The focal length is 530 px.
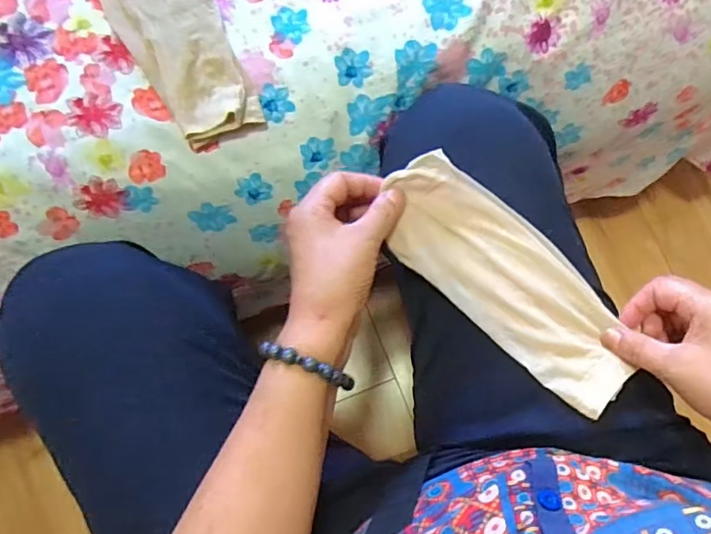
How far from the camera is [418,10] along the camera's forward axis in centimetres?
44.7

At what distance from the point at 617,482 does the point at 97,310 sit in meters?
0.380

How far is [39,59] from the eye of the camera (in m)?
0.451

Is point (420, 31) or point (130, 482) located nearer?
point (130, 482)

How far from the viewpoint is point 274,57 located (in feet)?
1.489

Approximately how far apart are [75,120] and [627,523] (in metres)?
0.467

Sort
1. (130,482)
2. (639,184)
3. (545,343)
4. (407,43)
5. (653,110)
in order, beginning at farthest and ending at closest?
(639,184), (653,110), (407,43), (130,482), (545,343)

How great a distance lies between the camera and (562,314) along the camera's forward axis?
356 millimetres

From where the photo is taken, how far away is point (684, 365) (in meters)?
0.307

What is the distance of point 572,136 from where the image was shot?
1.792 feet

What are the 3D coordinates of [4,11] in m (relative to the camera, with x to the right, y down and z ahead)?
(-0.257, -0.187, 0.458)

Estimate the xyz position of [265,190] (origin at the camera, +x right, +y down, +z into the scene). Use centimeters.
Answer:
(-7.4, -6.4, 48.5)

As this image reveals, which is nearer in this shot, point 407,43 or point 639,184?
point 407,43

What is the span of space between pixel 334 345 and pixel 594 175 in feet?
1.851

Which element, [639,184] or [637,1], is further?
[639,184]

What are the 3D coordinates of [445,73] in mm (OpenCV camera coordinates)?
(79, -161, 462)

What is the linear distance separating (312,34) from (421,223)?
18.4cm

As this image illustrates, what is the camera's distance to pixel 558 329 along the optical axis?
0.354 meters

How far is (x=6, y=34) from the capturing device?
455mm

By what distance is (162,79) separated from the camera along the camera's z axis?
44.5 centimetres

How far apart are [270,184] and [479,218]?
0.199 metres

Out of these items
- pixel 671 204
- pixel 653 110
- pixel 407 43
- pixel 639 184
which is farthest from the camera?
pixel 671 204

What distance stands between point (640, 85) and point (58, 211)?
0.530 m
